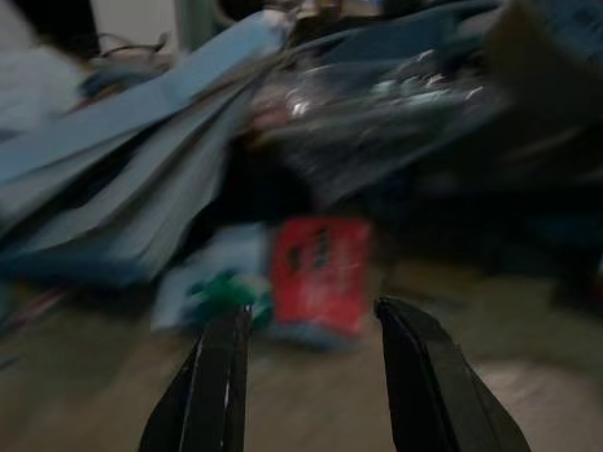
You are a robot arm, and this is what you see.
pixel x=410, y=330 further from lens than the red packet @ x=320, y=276 Nope.
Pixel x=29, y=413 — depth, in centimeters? 17.3 centimeters.
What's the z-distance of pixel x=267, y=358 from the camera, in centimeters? 19.5 centimeters.
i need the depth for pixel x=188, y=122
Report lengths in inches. 9.5 inches.
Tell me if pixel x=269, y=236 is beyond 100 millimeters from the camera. Yep.
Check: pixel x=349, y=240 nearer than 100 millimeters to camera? Nope.
